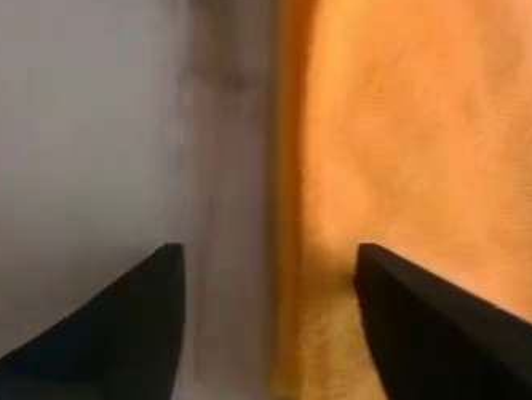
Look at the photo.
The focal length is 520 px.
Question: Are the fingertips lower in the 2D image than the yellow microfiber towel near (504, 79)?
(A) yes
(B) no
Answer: A

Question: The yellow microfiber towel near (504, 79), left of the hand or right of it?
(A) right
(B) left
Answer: A

